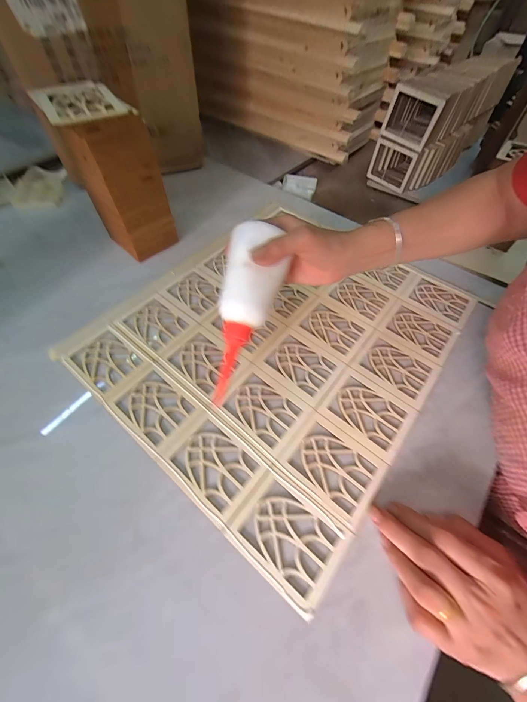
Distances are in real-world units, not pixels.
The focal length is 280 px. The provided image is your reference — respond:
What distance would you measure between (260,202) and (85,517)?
0.54 metres

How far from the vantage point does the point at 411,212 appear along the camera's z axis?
30.0 centimetres

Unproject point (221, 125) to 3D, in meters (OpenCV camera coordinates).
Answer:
(-0.109, -0.579, 0.710)

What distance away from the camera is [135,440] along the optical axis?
0.900ft

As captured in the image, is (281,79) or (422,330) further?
(281,79)

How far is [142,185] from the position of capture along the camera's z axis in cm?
35.5

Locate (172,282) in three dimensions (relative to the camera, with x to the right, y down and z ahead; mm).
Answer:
(-130, -99, 396)

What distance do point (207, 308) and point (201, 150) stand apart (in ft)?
1.49

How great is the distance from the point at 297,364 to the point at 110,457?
0.707 ft

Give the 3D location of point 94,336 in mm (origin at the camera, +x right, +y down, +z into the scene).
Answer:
(-208, -18, 341)

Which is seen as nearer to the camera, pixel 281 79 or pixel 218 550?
pixel 218 550

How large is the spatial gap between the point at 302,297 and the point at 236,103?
0.62 m

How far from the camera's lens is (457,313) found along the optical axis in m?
0.38

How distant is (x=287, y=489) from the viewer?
0.833ft

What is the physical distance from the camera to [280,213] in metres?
0.50

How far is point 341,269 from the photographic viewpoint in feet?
0.97

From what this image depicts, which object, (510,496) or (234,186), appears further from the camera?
(234,186)

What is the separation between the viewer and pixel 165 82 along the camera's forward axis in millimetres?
497

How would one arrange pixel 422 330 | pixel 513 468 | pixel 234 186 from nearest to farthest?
1. pixel 513 468
2. pixel 422 330
3. pixel 234 186

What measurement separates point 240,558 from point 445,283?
430 mm

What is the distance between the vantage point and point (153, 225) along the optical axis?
40.0 centimetres

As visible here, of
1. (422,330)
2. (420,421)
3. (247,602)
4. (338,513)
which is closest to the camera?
(247,602)

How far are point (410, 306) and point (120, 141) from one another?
40.7 cm
